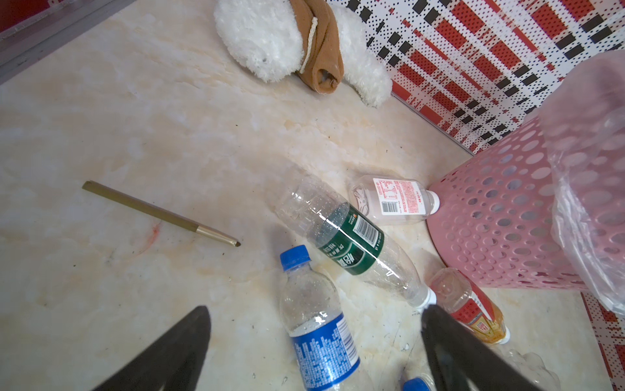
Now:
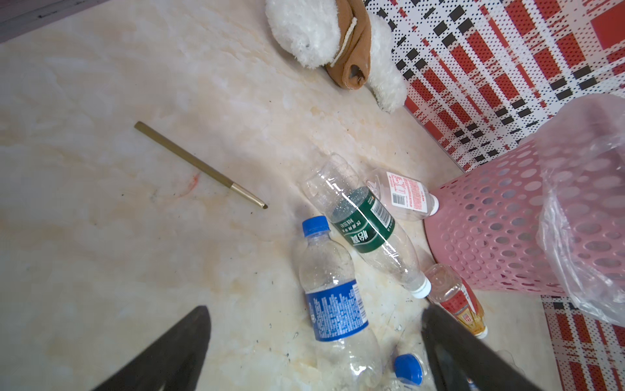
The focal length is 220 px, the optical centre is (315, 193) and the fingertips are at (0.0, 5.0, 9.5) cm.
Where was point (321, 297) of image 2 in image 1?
[302, 342]
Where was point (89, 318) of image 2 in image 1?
out of view
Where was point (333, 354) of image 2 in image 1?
out of view
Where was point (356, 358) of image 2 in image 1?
out of view
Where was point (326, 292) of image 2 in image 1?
[307, 336]
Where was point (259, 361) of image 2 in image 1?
out of view
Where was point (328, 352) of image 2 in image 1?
out of view
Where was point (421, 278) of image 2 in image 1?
[424, 291]
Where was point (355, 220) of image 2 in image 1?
[337, 244]
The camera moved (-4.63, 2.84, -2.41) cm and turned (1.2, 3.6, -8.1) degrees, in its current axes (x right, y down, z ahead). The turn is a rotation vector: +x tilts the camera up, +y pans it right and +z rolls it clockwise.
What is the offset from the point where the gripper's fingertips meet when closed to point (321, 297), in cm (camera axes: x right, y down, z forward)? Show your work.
Same point in image 1: (302, 342)
Lens distortion: small
Without the rotation = (302, 342) rotated by (-1.2, -3.6, 8.1) degrees = (266, 346)
Disparity in x = 266 - 321 = -55 px
Pixels from centre = 266 - 315 = -49 px
Depth = (focal length * move right - pixels from centre * move ahead) / disparity = (220 * (-4.63) - (-49) * (-2.41)) / (-55) = (-1018.6 - 118.09) / (-55) = -1136.69 / (-55) = 20.7 cm
Right of the camera ≈ 0.6 cm
Down from the camera ≈ 9.2 cm
Offset = (right, down, depth) - fingertips = (0.6, 9.2, 20.7) - (0.0, 5.0, 9.5) = (0.6, 4.2, 11.2) cm
Between the fingers? no
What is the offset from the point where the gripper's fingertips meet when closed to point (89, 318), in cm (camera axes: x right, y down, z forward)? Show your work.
Same point in image 1: out of view, so can't triangulate
Depth by eye ≈ 15.5 cm
Right of the camera ≈ -16.0 cm
Down from the camera ≈ 8.3 cm
Offset = (right, down, depth) - fingertips = (-16.0, 8.3, 15.5) - (0.0, 5.0, 9.5) = (-16.0, 3.3, 6.0) cm
Between the fingers? no
